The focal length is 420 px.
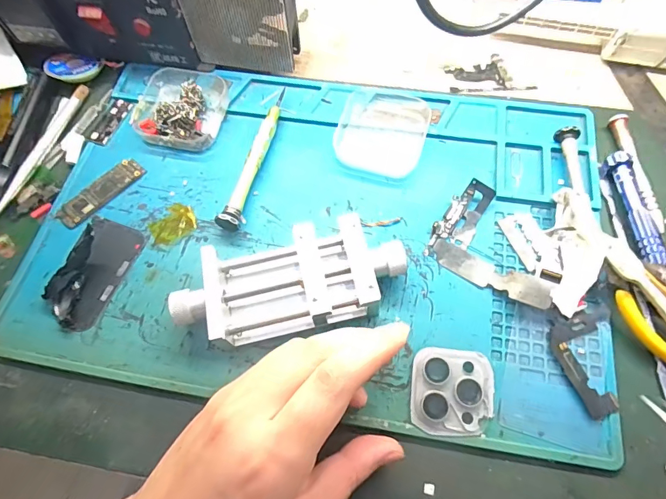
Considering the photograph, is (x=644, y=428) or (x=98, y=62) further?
(x=98, y=62)

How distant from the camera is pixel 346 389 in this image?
17.9 centimetres

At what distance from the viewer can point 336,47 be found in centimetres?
37.0

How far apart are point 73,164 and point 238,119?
0.127m

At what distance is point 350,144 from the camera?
0.311 meters

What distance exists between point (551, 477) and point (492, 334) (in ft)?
0.257

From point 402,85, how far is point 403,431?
0.264 m

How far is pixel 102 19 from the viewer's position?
31.7 cm

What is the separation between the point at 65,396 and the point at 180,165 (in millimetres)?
170

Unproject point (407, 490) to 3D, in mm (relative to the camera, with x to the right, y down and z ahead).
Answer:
(40, 127, 221)

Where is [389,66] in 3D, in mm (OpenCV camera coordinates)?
(49, -157, 359)

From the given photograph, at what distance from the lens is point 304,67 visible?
36.1cm

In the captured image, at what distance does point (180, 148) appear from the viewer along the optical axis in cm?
32.2

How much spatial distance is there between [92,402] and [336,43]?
12.98 inches

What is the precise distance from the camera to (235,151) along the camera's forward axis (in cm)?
32.5

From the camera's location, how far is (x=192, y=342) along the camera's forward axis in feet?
0.860

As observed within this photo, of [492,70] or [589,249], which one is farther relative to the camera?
[492,70]

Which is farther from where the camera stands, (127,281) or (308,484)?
(127,281)

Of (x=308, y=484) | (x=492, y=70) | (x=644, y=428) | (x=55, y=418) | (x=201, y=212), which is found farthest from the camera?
(x=492, y=70)

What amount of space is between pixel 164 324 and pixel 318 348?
0.400 ft

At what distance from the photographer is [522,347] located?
9.73 inches

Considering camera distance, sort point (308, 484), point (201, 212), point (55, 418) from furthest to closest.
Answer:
point (201, 212), point (55, 418), point (308, 484)

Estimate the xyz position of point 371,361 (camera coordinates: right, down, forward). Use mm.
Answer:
(18, 50, 187)
